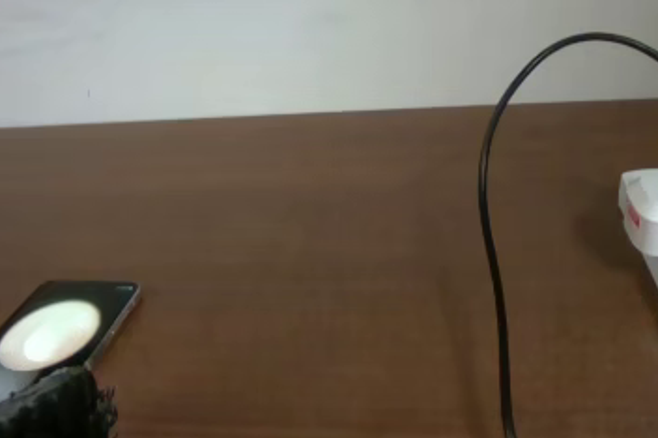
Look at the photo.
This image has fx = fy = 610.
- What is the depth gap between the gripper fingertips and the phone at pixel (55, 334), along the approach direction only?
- Around 8.4 in to go.
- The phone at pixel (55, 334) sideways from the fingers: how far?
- Best guess: 8.0 in to the left.
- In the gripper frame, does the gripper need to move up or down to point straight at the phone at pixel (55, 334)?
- Move down.
